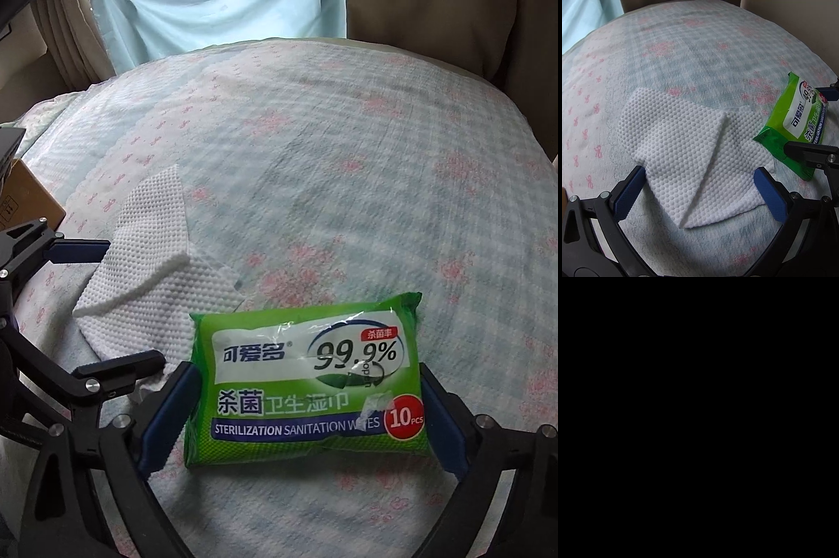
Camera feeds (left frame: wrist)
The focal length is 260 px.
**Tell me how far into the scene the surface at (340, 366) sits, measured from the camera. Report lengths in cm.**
It's about 8.5 centimeters away.

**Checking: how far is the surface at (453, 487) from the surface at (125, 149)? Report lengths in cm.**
I'd say 41.4 centimeters.

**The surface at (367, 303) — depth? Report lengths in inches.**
3.8 inches or so.

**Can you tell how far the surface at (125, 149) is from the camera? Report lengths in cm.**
Depth: 25.6 centimeters.

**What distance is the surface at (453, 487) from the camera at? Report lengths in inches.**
2.8 inches from the camera.

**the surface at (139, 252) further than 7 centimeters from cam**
Yes

